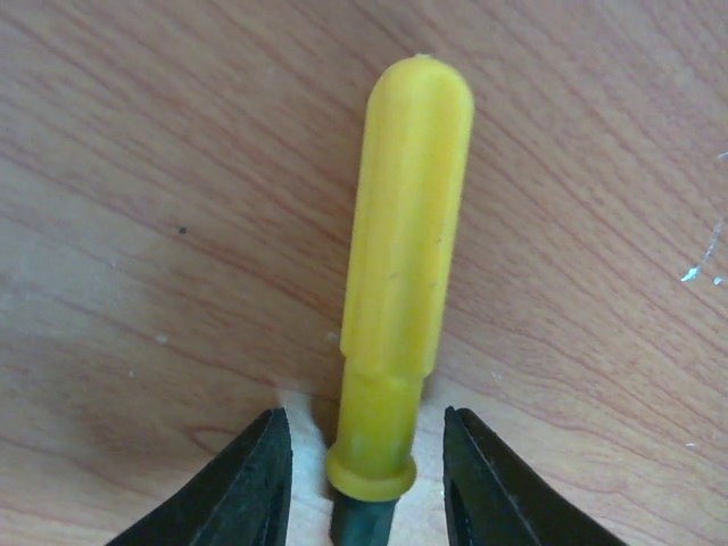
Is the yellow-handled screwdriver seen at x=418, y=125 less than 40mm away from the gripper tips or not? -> no
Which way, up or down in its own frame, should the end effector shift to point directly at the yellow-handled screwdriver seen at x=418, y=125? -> up
